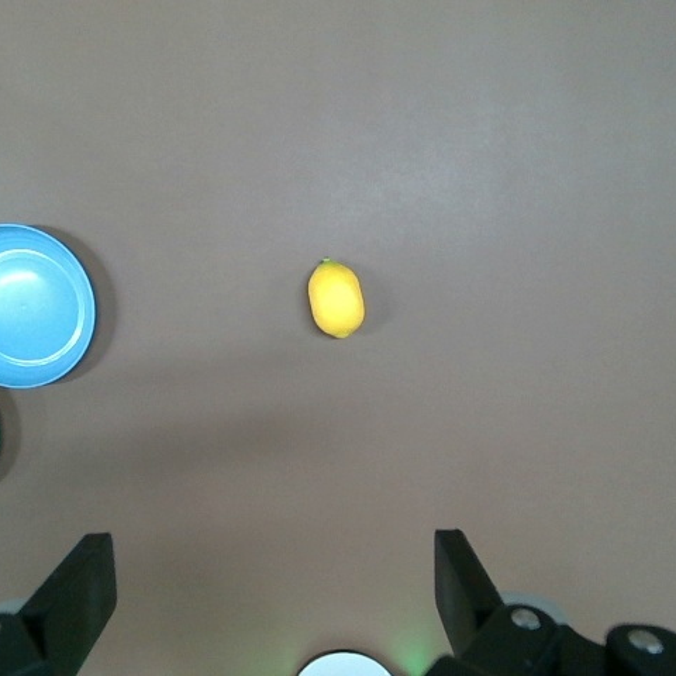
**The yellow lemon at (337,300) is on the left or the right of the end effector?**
Right.

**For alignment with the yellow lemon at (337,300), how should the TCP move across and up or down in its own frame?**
Right 0.043 m / up 0.052 m.

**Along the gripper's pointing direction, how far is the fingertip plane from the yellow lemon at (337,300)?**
0.442 m.

